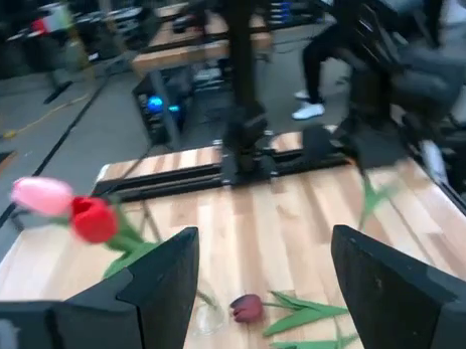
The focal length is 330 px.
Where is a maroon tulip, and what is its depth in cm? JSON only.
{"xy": [247, 308], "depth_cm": 46.3}
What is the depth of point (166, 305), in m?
0.073
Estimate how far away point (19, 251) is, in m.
0.456
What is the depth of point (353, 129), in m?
0.453
